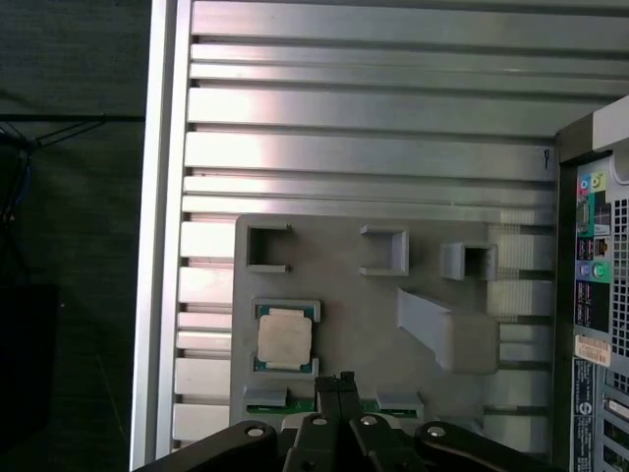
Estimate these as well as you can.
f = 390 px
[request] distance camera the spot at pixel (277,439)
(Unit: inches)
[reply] 4.2 in
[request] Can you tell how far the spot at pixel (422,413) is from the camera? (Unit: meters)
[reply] 0.308 m
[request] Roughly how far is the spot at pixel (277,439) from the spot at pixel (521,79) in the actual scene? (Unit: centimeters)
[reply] 36.8 cm
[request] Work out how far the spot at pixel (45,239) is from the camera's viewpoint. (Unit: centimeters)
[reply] 120.2 cm
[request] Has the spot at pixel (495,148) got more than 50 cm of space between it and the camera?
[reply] no
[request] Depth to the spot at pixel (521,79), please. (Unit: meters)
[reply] 0.346 m
